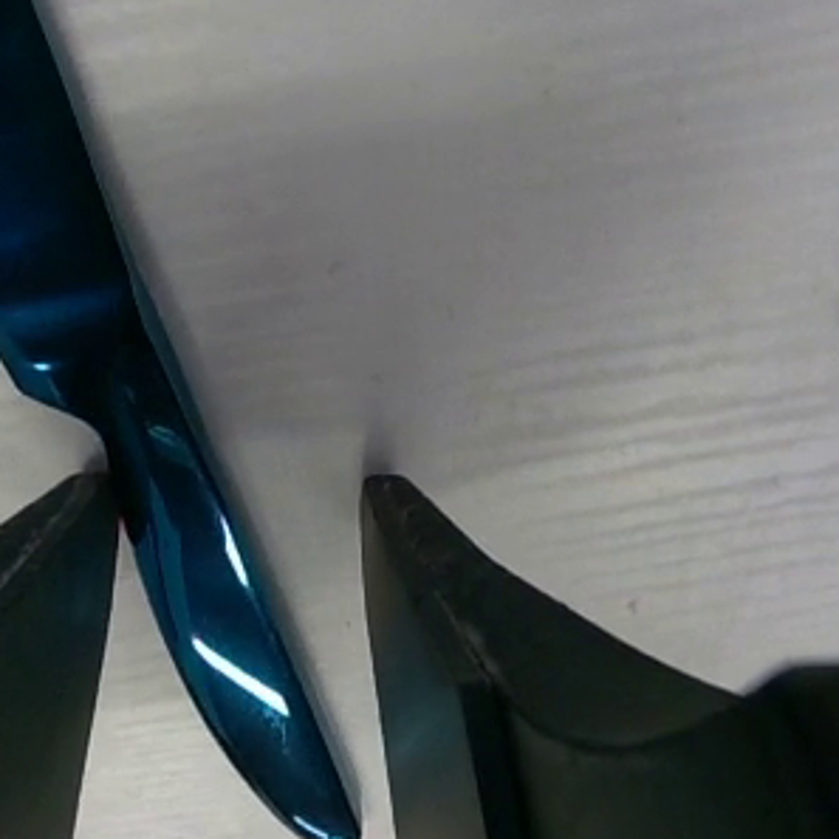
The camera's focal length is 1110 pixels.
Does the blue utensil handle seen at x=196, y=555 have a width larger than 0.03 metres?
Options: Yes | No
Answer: No
